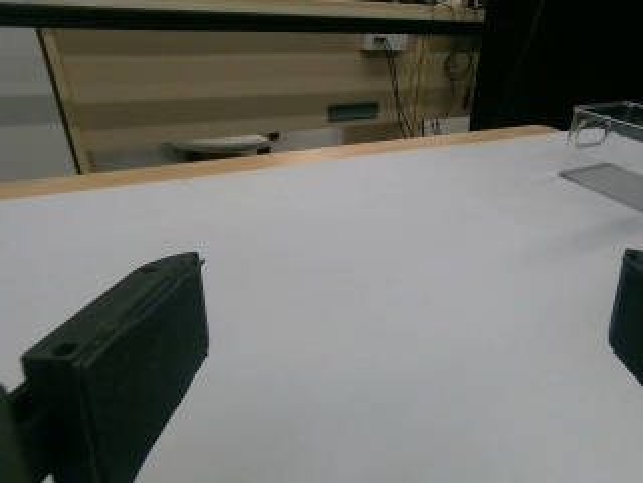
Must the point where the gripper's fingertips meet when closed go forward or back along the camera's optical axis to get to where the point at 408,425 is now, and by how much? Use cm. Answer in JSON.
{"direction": "forward", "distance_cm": 7.4}

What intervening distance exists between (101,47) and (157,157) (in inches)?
28.46

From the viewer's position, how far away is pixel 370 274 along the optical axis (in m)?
0.287

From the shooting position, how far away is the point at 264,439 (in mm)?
182

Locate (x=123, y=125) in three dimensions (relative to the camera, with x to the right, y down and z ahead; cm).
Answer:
(-58.5, -34.4, 135.4)

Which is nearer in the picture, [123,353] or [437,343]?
[123,353]

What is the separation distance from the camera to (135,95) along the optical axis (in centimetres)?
132.4

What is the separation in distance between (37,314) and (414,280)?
0.217 meters

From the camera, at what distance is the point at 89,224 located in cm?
34.0

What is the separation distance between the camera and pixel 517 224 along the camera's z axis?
0.353 metres

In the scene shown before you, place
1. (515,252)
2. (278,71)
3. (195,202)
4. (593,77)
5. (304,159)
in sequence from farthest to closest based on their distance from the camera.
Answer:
(278,71) > (593,77) > (304,159) > (195,202) > (515,252)

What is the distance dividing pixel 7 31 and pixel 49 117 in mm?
213

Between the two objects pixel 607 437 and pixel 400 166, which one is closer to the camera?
pixel 607 437

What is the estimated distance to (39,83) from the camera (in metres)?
1.205

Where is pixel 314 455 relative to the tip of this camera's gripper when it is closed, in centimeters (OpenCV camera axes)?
(-2.3, 7.8, 6.3)

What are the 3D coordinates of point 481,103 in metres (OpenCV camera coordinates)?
(0.568, -0.490, 1.502)

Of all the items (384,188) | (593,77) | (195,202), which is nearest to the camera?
(195,202)

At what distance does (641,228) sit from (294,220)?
0.296 metres

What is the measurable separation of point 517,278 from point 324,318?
13.6 cm

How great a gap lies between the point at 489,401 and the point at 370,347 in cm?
6.4

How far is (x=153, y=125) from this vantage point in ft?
4.546

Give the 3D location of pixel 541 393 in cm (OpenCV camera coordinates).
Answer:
(10.6, 7.3, 20.0)

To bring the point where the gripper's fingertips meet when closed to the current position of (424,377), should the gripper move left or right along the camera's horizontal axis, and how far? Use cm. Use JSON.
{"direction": "right", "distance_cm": 3.1}

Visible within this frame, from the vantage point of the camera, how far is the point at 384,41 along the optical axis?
1495 mm

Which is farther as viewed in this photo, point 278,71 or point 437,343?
point 278,71

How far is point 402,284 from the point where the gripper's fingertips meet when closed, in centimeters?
16.8

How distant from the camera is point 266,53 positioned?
54.87 inches
